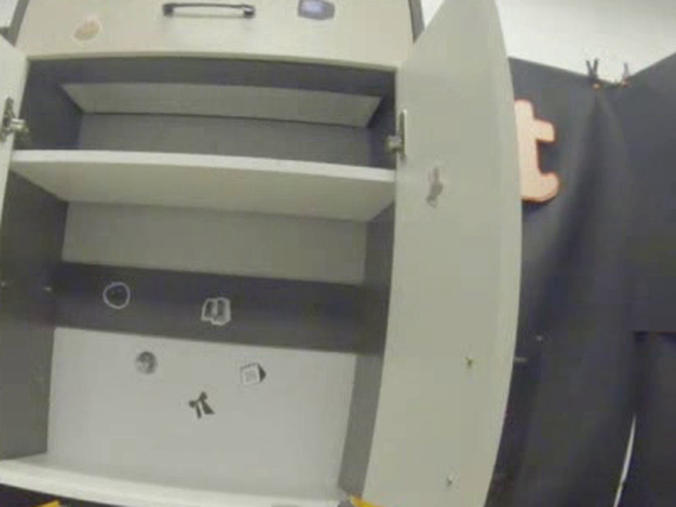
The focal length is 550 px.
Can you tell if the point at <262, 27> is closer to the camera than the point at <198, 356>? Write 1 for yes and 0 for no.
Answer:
1
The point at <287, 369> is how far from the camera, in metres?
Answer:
0.806
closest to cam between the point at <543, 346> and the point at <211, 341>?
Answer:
point at <211, 341>
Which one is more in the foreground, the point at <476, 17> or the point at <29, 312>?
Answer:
point at <476, 17>
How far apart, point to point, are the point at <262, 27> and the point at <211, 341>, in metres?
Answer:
0.510
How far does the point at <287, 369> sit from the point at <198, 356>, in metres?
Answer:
0.138
